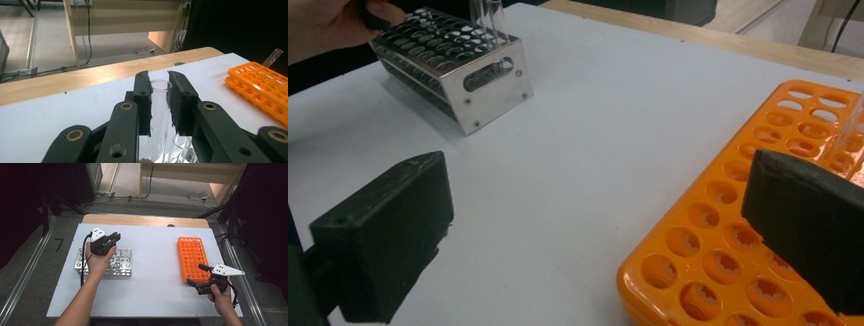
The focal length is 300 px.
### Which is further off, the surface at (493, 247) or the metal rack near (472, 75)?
the metal rack near (472, 75)

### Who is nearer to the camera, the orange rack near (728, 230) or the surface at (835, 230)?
the surface at (835, 230)

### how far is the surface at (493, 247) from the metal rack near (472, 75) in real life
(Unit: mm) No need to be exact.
about 185 mm

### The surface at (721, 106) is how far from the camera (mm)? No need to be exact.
about 315 mm

